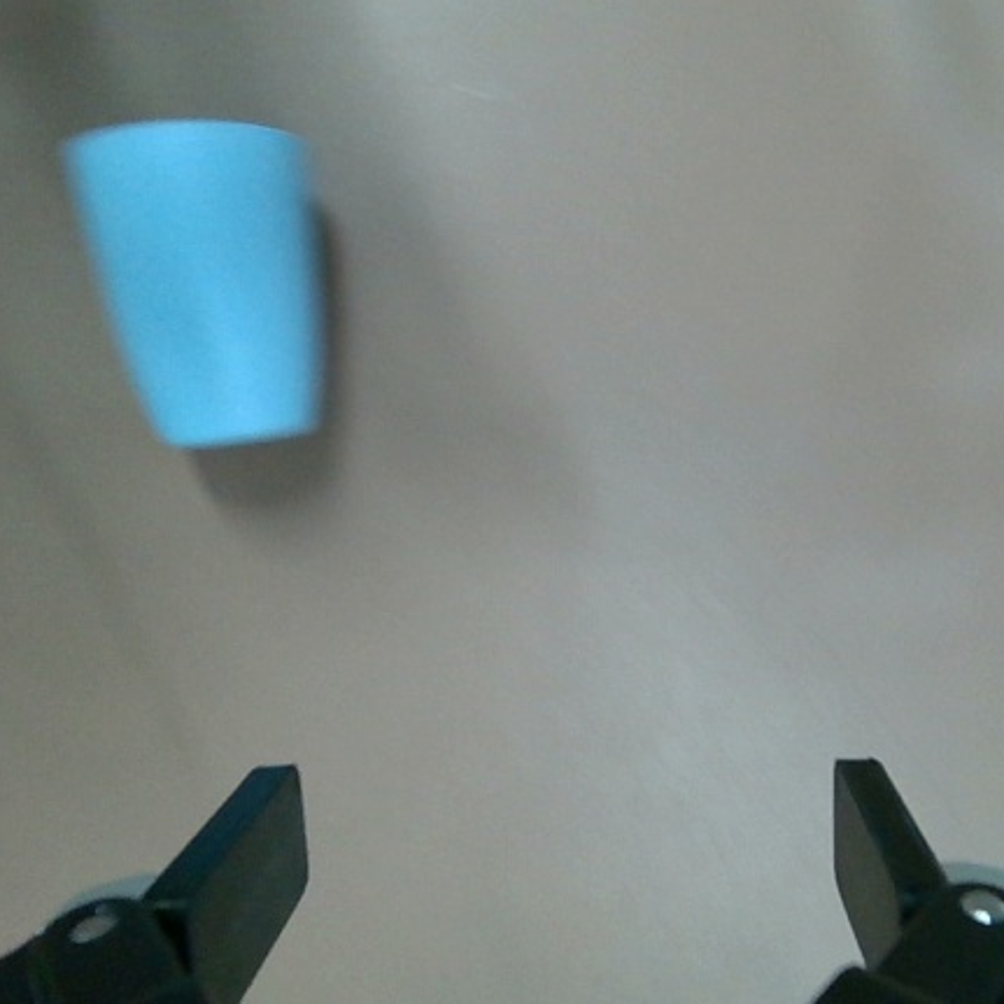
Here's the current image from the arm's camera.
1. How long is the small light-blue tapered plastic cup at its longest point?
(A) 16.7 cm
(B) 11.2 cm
B
